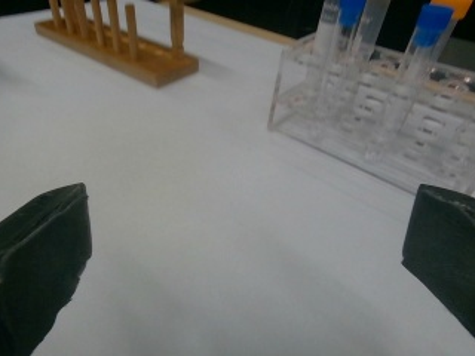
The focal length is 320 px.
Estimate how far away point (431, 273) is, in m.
0.080
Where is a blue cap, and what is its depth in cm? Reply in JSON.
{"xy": [435, 15], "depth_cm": 19.0}
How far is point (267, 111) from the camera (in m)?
0.317
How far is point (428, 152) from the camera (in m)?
0.230
